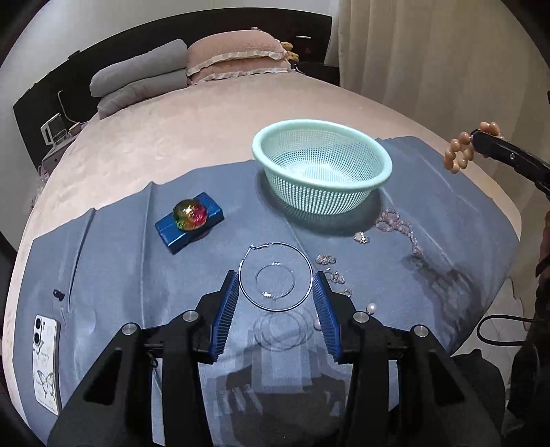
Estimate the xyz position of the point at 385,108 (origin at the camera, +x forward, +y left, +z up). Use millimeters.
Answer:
(703, -468, 485)

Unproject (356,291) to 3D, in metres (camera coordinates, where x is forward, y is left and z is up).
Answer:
(0.219, -0.094, -0.076)

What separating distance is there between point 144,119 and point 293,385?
879 millimetres

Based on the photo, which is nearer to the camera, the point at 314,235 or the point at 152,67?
the point at 314,235

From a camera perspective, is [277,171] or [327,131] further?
[327,131]

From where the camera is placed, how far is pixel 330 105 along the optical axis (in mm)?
636

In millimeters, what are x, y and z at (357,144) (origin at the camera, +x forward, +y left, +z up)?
(328, -145, 136)

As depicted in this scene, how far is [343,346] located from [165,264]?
23.5 cm

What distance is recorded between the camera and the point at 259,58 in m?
1.052

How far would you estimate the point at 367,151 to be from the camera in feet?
1.018

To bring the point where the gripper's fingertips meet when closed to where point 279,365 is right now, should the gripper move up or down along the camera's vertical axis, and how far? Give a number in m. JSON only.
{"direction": "down", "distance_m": 0.099}

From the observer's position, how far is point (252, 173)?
0.349 m

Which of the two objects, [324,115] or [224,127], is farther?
[324,115]

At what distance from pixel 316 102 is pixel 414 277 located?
652 mm

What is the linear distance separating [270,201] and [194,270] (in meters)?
0.144

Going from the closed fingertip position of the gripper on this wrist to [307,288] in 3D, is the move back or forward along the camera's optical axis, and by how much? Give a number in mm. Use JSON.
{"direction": "forward", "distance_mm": 91}

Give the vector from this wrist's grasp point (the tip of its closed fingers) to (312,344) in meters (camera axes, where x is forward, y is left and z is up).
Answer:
(0.050, -0.039, -0.083)

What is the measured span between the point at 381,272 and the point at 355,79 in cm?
165.4

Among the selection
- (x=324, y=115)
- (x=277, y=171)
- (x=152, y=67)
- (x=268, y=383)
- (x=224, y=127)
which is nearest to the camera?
(x=268, y=383)

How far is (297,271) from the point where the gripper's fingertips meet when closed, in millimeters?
110

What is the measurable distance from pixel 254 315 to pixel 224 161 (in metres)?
0.281

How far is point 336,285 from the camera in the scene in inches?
8.84

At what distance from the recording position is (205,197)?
28.7cm

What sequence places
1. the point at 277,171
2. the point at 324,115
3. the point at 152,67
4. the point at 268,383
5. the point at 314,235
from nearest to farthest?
the point at 268,383
the point at 277,171
the point at 314,235
the point at 324,115
the point at 152,67

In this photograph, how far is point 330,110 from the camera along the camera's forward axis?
0.590 m

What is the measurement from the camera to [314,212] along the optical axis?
0.906ft

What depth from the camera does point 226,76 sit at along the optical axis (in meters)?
1.067
